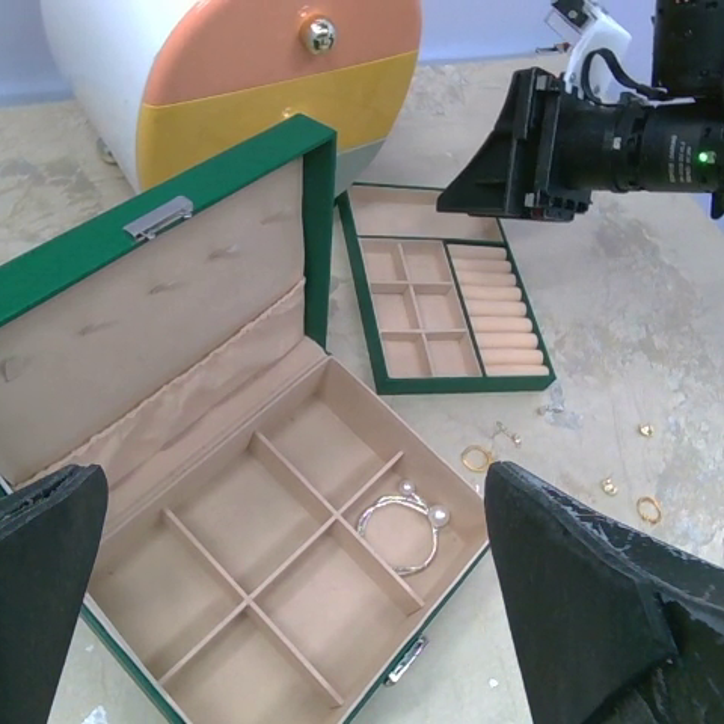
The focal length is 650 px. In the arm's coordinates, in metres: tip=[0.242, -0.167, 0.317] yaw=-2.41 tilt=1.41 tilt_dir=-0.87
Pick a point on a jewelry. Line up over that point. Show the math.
Jewelry: pixel (435, 512)
Where the gripper would land: (206, 669)
Offset right in the image ≈ 0.155 m
Offset up in the image ≈ 0.111 m
Image right, in the arm's axes = (cos(yaw), sin(yaw)) = (cos(-2.41), sin(-2.41)) = (-0.744, -0.668)
Image up, in the arm's axes = (-sin(yaw), cos(yaw)) = (0.668, -0.744)
Move = offset right × image right + offset up × image up = 0.155 × (-0.744, -0.668) + 0.111 × (0.668, -0.744) = (-0.041, -0.186) m
New position = tip + move = (0.242, -0.167) + (-0.041, -0.186) = (0.201, -0.353) m
Length of the move = √((-0.041)² + (-0.186)²) = 0.190 m
Lined up before moving (within 0.02 m)? 0.190 ≥ 0.02, so no
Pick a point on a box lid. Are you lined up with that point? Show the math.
Box lid: pixel (42, 347)
Where the gripper would land: (206, 669)
Offset right in the image ≈ -0.093 m
Offset up in the image ≈ 0.101 m
Image right, in the arm's axes = (cos(yaw), sin(yaw)) = (cos(-2.41), sin(-2.41)) = (-0.744, -0.668)
Image up, in the arm's axes = (-sin(yaw), cos(yaw)) = (0.668, -0.744)
Move = offset right × image right + offset up × image up = -0.093 × (-0.744, -0.668) + 0.101 × (0.668, -0.744) = (0.137, -0.013) m
New position = tip + move = (0.242, -0.167) + (0.137, -0.013) = (0.379, -0.180) m
Length of the move = √(0.137² + (-0.013)²) = 0.138 m
Lined up (within 0.02 m)? 0.138 ≥ 0.02, so no
